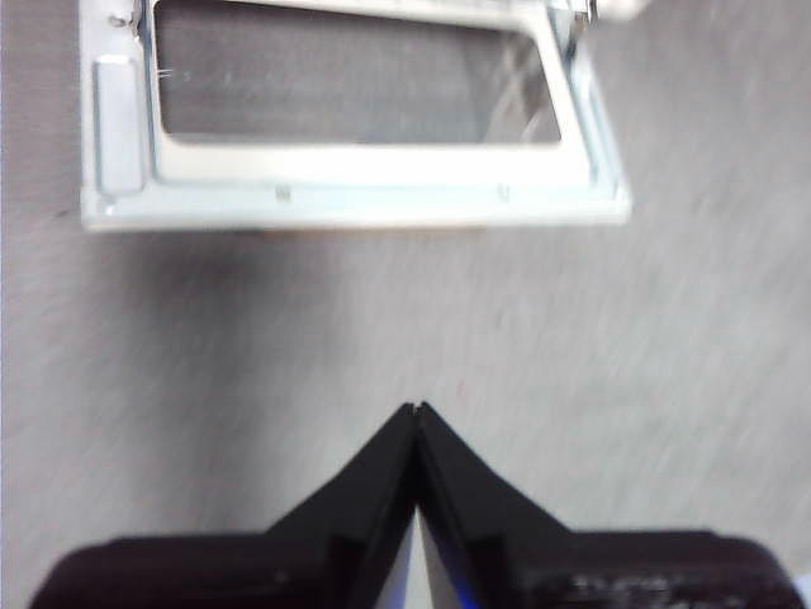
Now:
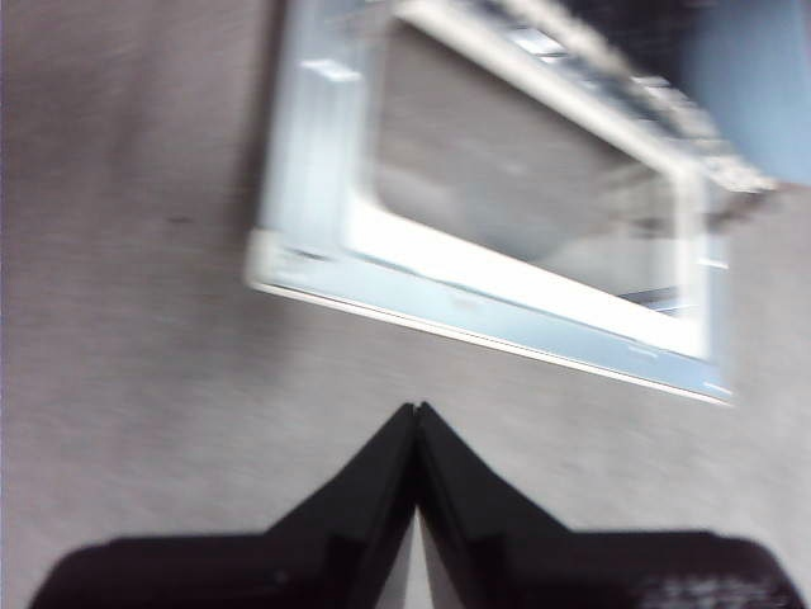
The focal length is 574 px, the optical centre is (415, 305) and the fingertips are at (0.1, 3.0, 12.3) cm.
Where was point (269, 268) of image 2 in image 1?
[93, 211]
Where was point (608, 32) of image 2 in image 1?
out of view
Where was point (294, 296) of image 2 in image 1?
[129, 228]
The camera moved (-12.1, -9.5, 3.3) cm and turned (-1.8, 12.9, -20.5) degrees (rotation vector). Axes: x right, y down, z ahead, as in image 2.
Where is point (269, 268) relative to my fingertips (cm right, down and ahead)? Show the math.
In image 1: (93, 211)
Lens distortion: small
With the camera's turn undone = (93, 211) rotated by (1.8, -12.9, 20.5) degrees = (-35, 24)
Disparity in x = -35 - 269 = -304 px
Pixels from centre = -35 - 415 = -450 px
Depth = (focal length · move right - pixels from centre · move ahead) / disparity = (574 · (-12.1) - (-450) · 3.3) / (-304) = (-6945.4 - (-1485)) / (-304) = -5460.4 / (-304) = 18.0 cm
Right of the camera = (x - centre x) · depth / focal length = (269 - 415) · 18.0 / 574 = -4.6 cm
Down from the camera = (y - centre y) · depth / focal length = (268 - 305) · 18.0 / 574 = -1.2 cm
Offset = (right, down, depth) - fingertips = (-4.6, -1.2, 18.0) - (0.1, 3.0, 12.3) = (-4.7, -4.2, 5.7) cm
Between the fingers? no
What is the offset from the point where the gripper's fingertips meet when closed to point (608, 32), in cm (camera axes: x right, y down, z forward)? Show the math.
In image 1: out of view, so can't triangulate
Depth by eye ≈ 28.4 cm
Right of the camera = (x - centre x) · depth / focal length = (608 - 415) · 28.4 / 574 = 9.5 cm
Down from the camera = (y - centre y) · depth / focal length = (32 - 305) · 28.4 / 574 = -13.5 cm
Offset = (right, down, depth) - fingertips = (9.5, -13.5, 28.4) - (0.1, 3.0, 12.3) = (9.4, -16.5, 16.1) cm
Between the fingers? no
